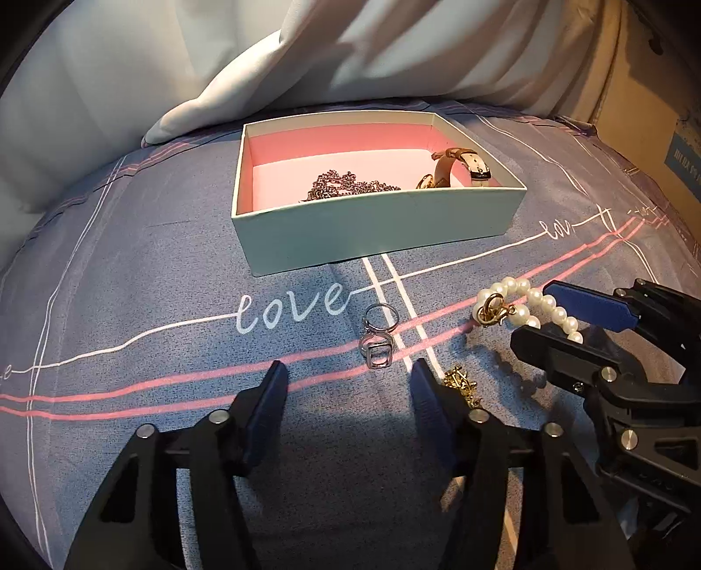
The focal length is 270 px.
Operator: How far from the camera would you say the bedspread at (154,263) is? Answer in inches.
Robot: 6.4 in.
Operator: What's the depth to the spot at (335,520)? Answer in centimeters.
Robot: 8.2 cm.
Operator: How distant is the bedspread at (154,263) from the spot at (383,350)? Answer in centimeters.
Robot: 17.5 cm.
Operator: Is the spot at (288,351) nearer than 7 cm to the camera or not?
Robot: No.
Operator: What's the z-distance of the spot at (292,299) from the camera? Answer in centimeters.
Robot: 15.1 cm.
